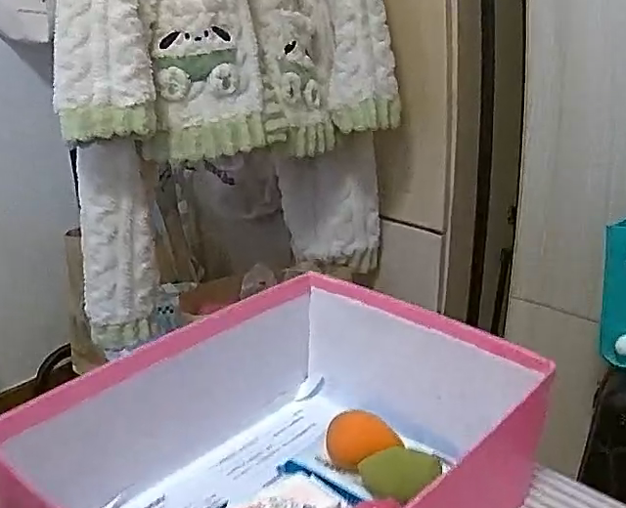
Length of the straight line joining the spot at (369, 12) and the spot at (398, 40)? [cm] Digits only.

13.3

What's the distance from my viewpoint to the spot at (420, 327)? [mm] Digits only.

503

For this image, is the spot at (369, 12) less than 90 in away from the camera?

yes

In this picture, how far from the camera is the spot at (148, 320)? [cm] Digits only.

114.4

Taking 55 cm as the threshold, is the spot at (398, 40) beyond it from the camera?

yes

